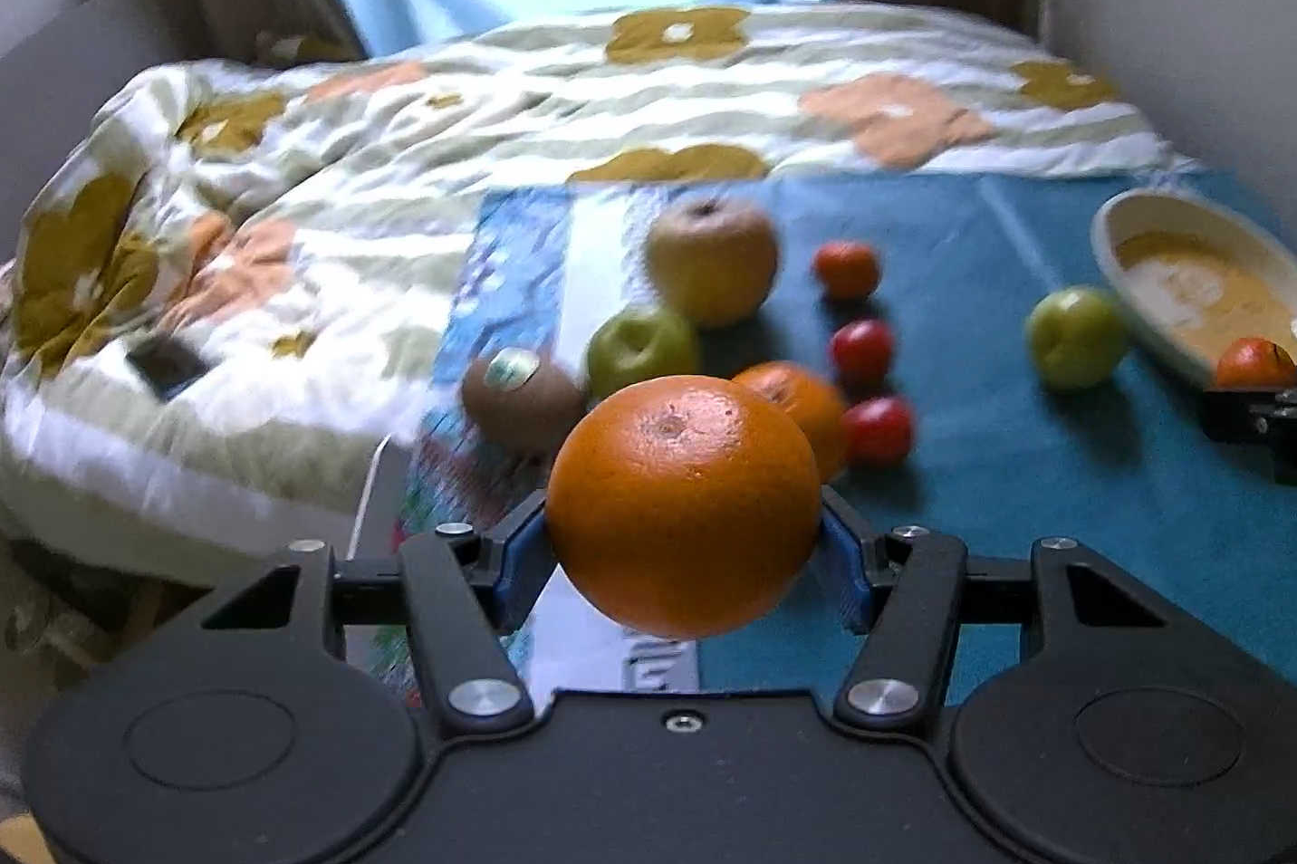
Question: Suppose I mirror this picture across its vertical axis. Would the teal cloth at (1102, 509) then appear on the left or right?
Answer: left

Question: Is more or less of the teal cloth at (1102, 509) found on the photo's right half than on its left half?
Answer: more

